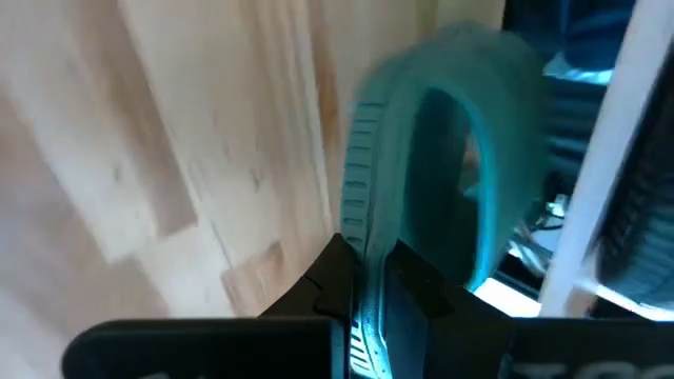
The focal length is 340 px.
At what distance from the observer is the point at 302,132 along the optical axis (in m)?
0.209

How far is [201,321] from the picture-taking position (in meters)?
0.035

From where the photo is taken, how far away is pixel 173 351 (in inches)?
1.39

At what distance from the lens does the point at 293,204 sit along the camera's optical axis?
0.224 m

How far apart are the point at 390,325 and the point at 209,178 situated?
13.1 cm

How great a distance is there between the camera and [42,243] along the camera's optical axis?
13.8 centimetres

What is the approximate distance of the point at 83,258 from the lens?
15.0 centimetres

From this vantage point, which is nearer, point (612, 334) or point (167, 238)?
point (612, 334)

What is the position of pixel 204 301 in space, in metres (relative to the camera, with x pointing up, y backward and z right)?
(-0.065, -0.202, -0.080)

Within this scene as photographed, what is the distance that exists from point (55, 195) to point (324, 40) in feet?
0.496

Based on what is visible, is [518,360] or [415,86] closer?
[518,360]

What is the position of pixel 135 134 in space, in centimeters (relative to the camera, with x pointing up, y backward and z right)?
(2.5, -14.7, -8.9)

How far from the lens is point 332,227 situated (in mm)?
259

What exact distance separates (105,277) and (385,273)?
0.473 feet

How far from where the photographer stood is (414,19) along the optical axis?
24.1cm

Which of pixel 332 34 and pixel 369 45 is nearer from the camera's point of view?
pixel 332 34

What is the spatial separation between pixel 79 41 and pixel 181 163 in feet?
0.201
